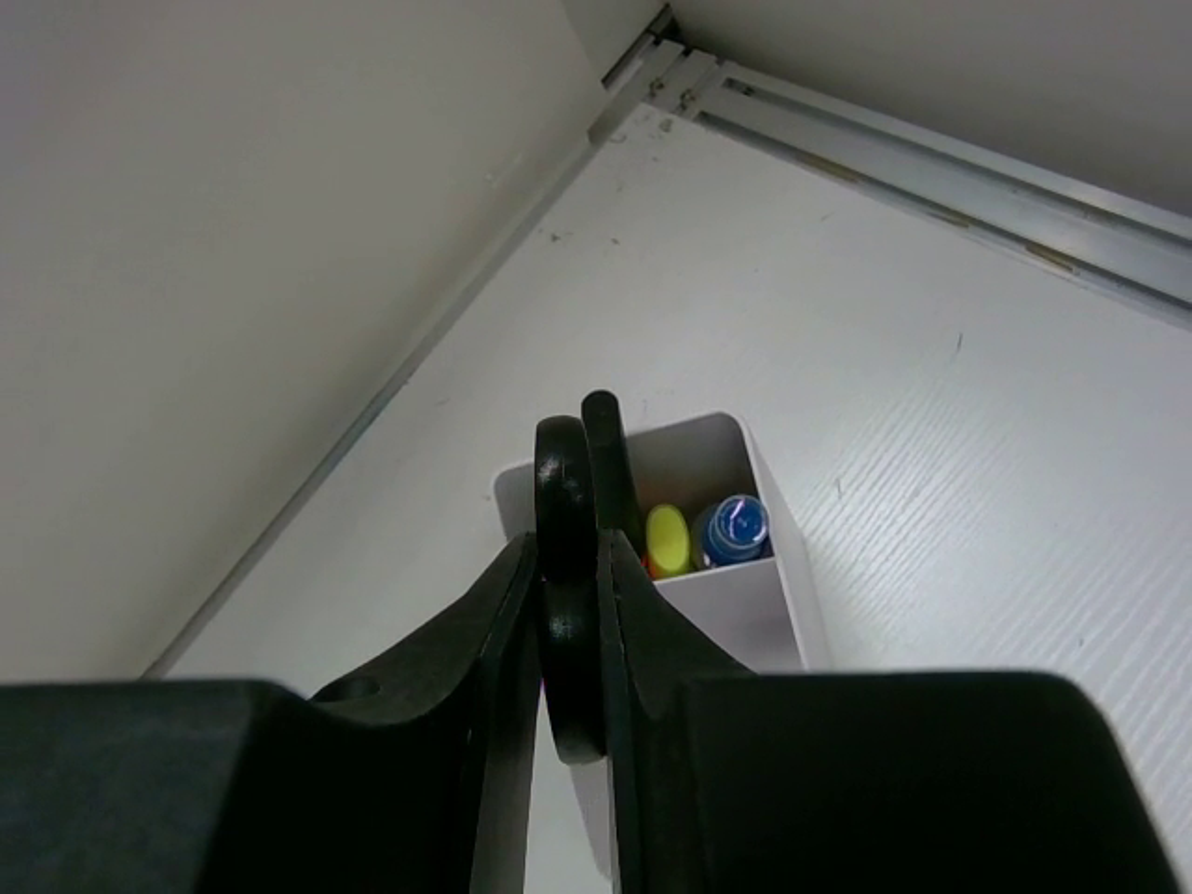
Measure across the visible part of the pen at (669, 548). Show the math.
Real size ≈ 2.6 cm
Edge pixels: (669, 505), (669, 576)
Size in pixels = 576 − 505 = 71 px
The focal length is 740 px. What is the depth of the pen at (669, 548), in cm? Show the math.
Distance = focal length × real size / size in pixels = 740 × 2.6 / 71 = 27.1 cm
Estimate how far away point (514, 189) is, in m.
0.504
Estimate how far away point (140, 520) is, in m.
0.443
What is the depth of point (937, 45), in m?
0.381
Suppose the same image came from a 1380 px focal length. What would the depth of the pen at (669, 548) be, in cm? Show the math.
Distance = focal length × real size / size in pixels = 1380 × 2.6 / 71 = 50.5 cm
